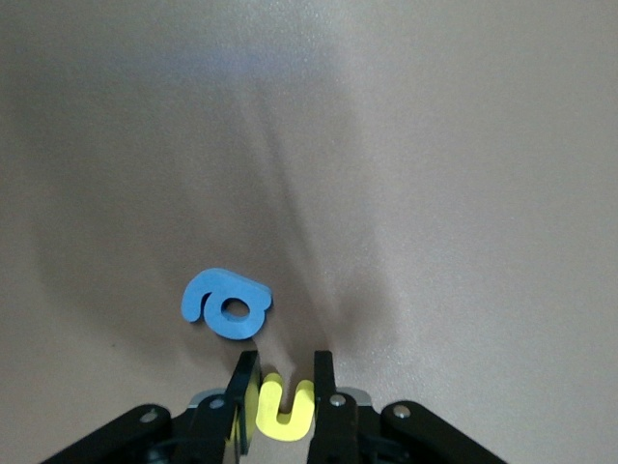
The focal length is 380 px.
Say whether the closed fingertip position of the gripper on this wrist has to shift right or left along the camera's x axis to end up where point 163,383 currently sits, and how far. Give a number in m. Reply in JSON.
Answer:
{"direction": "left", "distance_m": 0.052}

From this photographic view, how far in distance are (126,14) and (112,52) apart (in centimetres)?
1.6

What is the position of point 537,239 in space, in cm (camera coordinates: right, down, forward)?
(9.6, 0.2, 15.8)

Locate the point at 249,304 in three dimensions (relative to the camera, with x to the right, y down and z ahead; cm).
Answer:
(-2.4, 2.8, 14.8)

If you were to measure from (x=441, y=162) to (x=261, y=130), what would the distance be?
0.075 m

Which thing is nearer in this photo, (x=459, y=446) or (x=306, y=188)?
(x=459, y=446)

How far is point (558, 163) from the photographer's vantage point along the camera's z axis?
15.5 centimetres

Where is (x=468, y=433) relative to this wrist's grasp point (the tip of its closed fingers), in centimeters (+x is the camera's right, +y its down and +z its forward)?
(8.1, 2.9, 0.0)

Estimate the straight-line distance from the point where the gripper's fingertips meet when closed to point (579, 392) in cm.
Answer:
13.1

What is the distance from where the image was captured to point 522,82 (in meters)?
0.152

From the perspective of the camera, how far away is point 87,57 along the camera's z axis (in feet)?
0.481

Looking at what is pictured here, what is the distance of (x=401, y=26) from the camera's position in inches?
5.86

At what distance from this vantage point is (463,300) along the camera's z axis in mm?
159

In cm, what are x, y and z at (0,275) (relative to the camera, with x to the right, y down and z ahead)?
(-12.7, 1.7, 15.1)

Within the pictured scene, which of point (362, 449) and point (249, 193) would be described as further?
point (249, 193)

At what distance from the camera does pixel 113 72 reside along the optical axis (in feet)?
0.483

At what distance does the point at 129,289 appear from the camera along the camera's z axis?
154 millimetres

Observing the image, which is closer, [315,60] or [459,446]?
[459,446]

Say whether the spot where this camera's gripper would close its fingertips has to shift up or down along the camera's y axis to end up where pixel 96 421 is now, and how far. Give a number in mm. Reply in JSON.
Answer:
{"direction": "down", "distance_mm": 21}

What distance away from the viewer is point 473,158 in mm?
154

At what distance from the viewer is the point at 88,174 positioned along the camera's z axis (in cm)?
15.0

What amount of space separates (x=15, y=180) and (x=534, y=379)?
0.767 ft

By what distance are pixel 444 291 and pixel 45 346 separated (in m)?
0.169

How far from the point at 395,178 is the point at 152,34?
113mm

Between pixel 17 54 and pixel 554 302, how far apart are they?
9.55 inches
